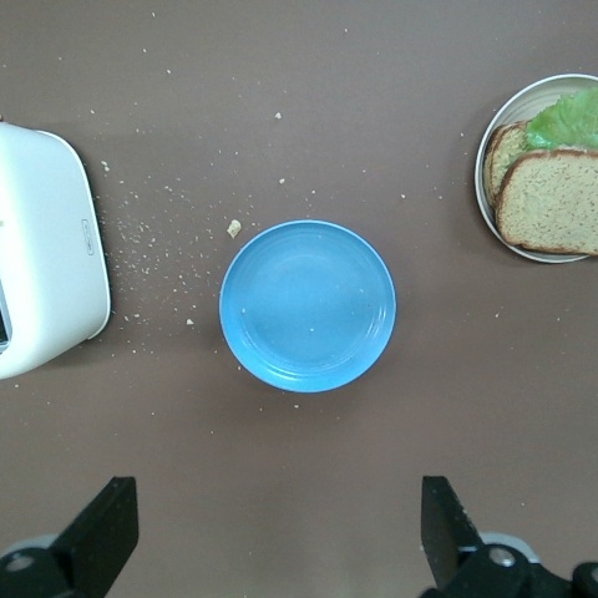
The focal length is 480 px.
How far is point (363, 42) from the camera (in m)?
0.511
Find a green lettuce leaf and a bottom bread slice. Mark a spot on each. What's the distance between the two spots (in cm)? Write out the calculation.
Green lettuce leaf: at (594, 118), depth ~ 48.6 cm
Bottom bread slice: at (566, 199), depth ~ 49.7 cm
Gap in the image plane ~ 8.4 cm
Depth gap = 49.7 - 48.6 = 1.1 cm
Distance = sqrt(gap in the image plane**2 + depth gap**2) = sqrt(8.4**2 + 1.1**2) = 8.5 cm
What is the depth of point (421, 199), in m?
0.546
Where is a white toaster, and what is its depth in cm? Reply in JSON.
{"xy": [10, 277], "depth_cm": 38.9}
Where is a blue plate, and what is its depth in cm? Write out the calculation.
Position in the image: (309, 298)
Edges: (219, 306), (395, 306)
Size in pixels = 395 - 219 = 176 px
Real size ~ 19.8 cm
Depth = focal length * real size / size in pixels = 480 * 19.8 / 176 = 54.0 cm
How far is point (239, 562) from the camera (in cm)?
63.4
